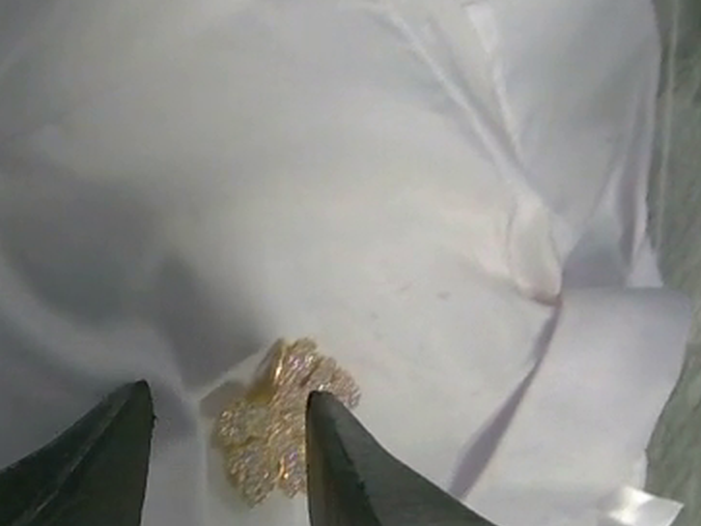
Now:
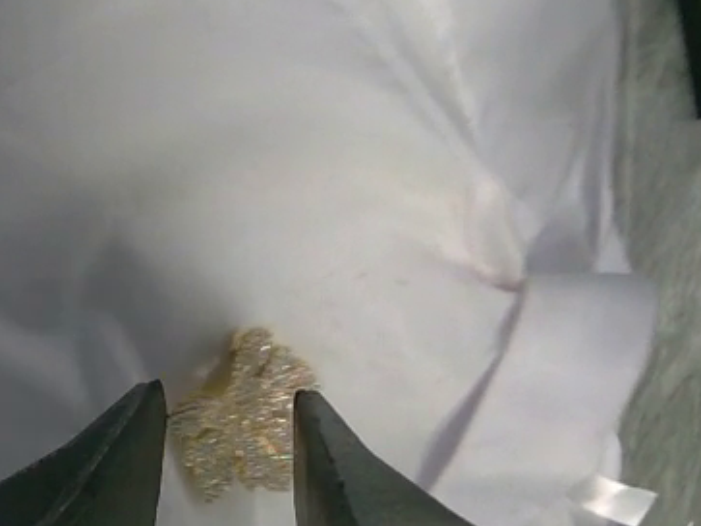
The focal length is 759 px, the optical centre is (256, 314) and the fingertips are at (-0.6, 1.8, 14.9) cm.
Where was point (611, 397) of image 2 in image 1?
[643, 411]
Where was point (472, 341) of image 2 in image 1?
[508, 354]
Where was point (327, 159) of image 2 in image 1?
[377, 176]
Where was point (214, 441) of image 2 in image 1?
[257, 449]
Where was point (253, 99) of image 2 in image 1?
[310, 118]
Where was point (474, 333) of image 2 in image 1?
[510, 346]
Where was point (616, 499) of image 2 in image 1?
[643, 510]
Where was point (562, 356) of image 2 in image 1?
[596, 370]
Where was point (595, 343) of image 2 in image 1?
[629, 357]
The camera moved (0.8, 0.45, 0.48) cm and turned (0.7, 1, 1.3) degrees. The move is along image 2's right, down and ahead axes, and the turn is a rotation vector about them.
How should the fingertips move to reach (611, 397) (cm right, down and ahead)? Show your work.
Same point in image 1: (643, 411)
Lens distortion: small, but there's too little parallax to triangulate reliably
Estimated depth ≈ 21.3 cm
Right of the camera = (x − centre x) × depth ÷ focal length = (611 − 256) × 21.3 ÷ 759 = 10.0 cm
Down from the camera = (y − centre y) × depth ÷ focal length = (397 − 314) × 21.3 ÷ 759 = 2.3 cm
Offset = (right, down, depth) − fingertips = (10.0, 2.3, 21.3) − (-0.6, 1.8, 14.9) = (10.6, 0.5, 6.4) cm
Between the fingers? no
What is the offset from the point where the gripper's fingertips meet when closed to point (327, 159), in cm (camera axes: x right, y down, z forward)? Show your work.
Same point in image 1: (377, 176)
Lens distortion: small
With the camera's turn undone = (377, 176) rotated by (-0.7, -1, -1.3) degrees = (360, 183)
Parallax in x = 360 − 327 = 33 px
Pixels from centre = 360 − 256 = 104 px
Depth = (focal length × move right − pixels from centre × move ahead) ÷ parallax = (759 × 0.8 − 104 × 0.48) ÷ 33 = (607.2 − 49.92) ÷ 33 = 557.28 ÷ 33 = 16.9 cm
Right of the camera = (x − centre x) × depth ÷ focal length = (327 − 256) × 16.9 ÷ 759 = 1.6 cm
Down from the camera = (y − centre y) × depth ÷ focal length = (159 − 314) × 16.9 ÷ 759 = -3.5 cm
Offset = (right, down, depth) − fingertips = (1.6, -3.5, 16.9) − (-0.6, 1.8, 14.9) = (2.2, -5.3, 2.0) cm
Between the fingers? no
